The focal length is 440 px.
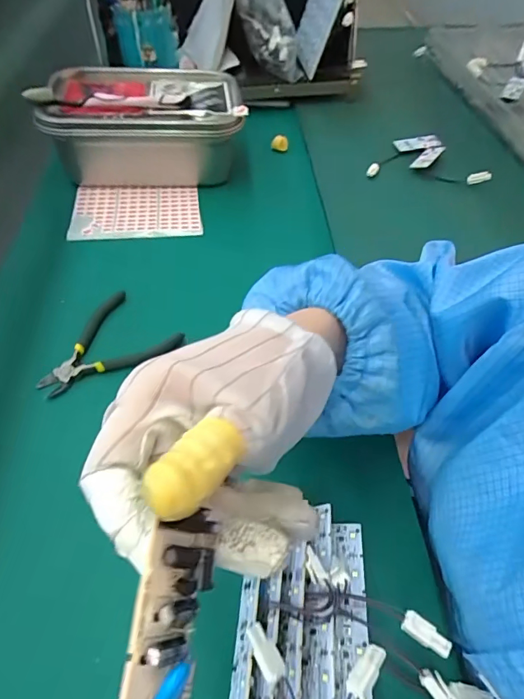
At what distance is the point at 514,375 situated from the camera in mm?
261

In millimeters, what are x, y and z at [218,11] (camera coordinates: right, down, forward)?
(-80, -612, 804)

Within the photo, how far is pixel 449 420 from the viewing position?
316 millimetres

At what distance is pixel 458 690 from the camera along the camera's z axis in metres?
0.252

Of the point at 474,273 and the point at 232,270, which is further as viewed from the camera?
the point at 232,270

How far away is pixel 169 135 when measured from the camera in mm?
508

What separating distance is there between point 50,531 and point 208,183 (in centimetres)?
44.5

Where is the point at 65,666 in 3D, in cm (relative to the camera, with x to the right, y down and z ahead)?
(-12.6, 20.4, 28.6)

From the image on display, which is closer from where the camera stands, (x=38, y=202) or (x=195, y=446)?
(x=195, y=446)

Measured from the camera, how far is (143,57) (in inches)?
26.55

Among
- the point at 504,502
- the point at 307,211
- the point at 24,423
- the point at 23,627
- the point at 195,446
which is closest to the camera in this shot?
the point at 195,446

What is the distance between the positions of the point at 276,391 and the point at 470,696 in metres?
0.227

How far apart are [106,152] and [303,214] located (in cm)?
26.7

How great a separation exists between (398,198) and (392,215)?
2.4cm

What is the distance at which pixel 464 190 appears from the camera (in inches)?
22.99

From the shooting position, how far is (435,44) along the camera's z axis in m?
0.874

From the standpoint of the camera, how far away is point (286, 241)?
0.579 m

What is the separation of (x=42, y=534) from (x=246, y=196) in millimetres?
457

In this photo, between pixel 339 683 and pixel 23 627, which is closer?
pixel 339 683

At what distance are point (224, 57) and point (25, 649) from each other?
776 millimetres

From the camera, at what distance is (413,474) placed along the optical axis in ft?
1.151

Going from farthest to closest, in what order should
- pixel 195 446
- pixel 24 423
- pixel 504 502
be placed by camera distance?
pixel 24 423, pixel 504 502, pixel 195 446

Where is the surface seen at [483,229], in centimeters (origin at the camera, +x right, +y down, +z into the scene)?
(29.1, -15.7, 58.2)
